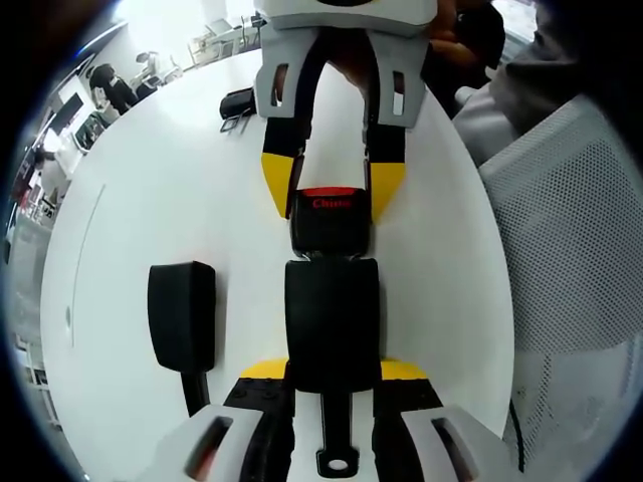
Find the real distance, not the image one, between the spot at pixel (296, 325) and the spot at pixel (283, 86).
13.1 cm.
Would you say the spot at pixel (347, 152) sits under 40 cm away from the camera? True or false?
True.
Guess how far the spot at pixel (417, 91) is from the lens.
8.9 cm.
